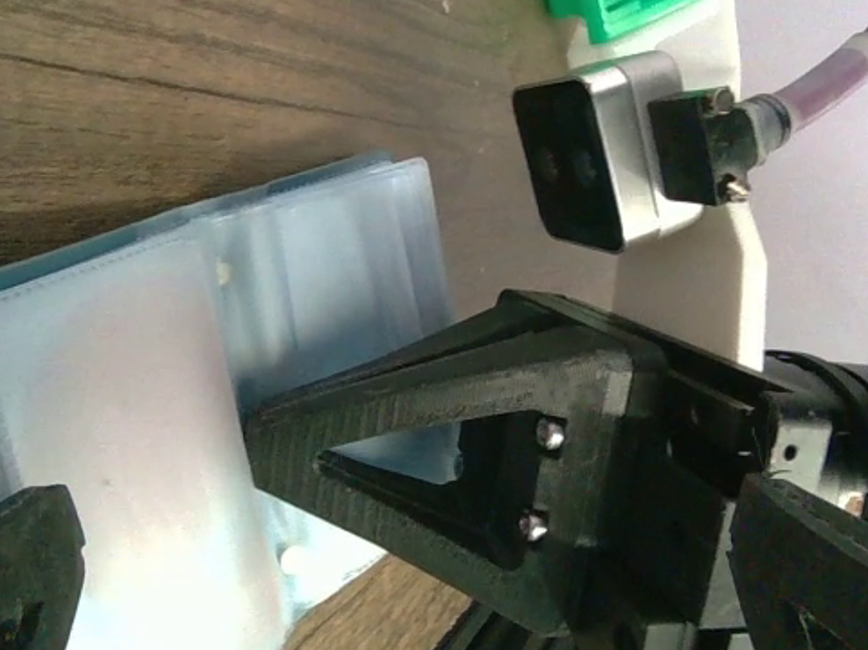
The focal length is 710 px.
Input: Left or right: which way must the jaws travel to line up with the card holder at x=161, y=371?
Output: Left.
